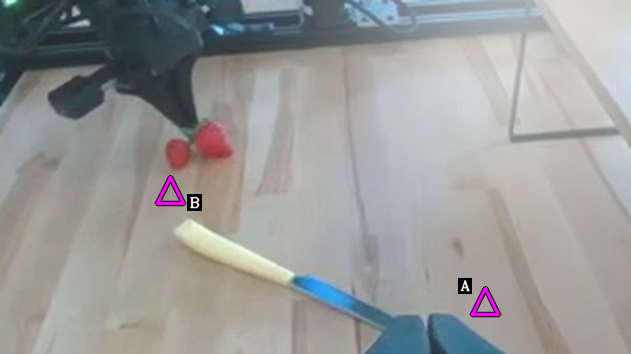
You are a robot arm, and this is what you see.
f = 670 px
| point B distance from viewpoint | 600 mm |
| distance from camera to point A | 456 mm |
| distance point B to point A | 293 mm |
